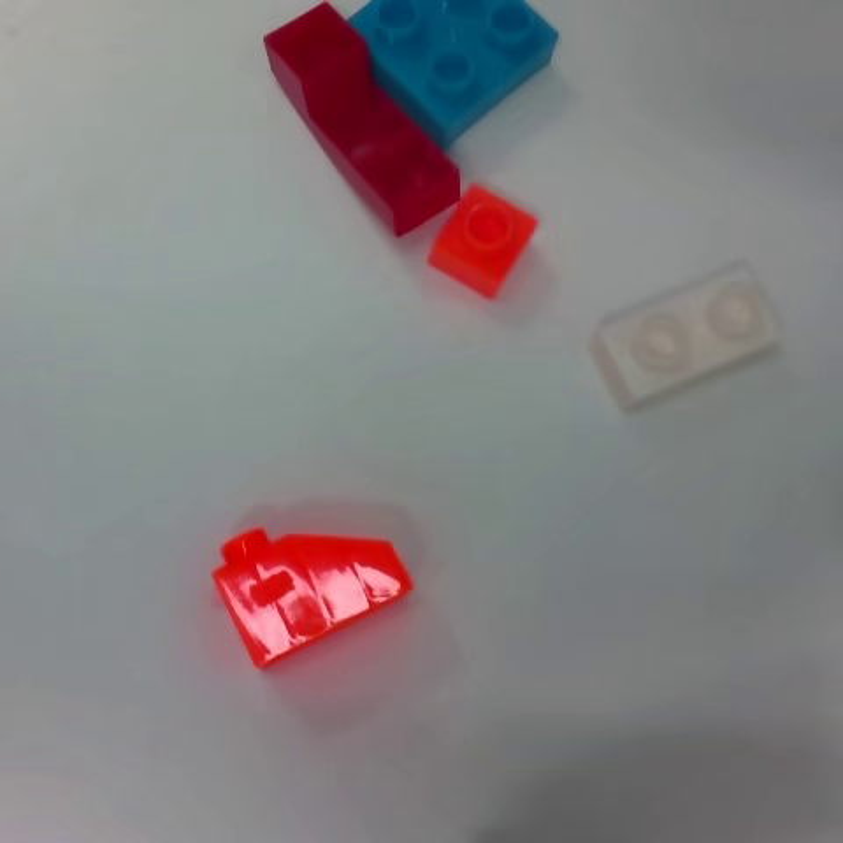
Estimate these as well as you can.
Question: What's the red sloped block at (308, 594)'s width?
Answer: 2.0 cm

Question: Give the depth of the red sloped block at (308, 594) relative to the camera.
Answer: 19.4 cm

Question: Estimate the physical length of the red sloped block at (308, 594) from the picture.
Answer: 3.0 cm

